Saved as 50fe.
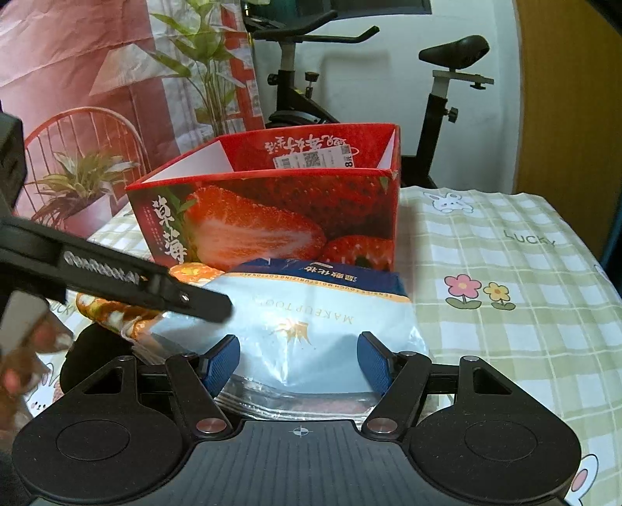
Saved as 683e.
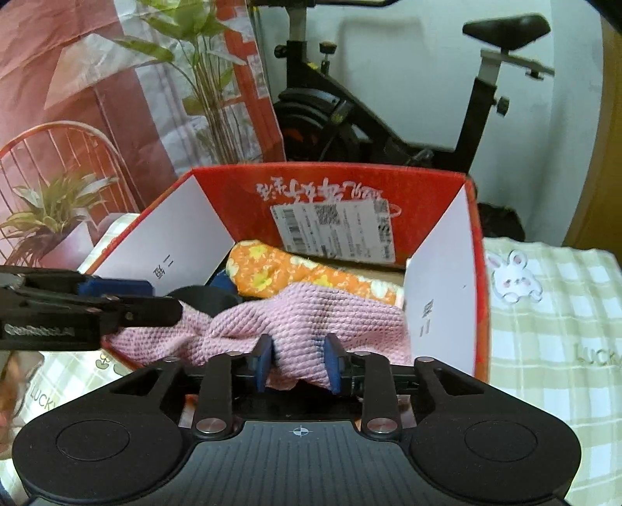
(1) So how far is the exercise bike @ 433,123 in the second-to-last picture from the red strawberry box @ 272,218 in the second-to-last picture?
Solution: 84.2 cm
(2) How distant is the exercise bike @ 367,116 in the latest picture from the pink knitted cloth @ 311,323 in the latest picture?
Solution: 86.2 cm
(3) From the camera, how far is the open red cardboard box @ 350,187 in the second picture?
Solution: 26.6 cm
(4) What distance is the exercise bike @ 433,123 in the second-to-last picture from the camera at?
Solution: 79.9 cm
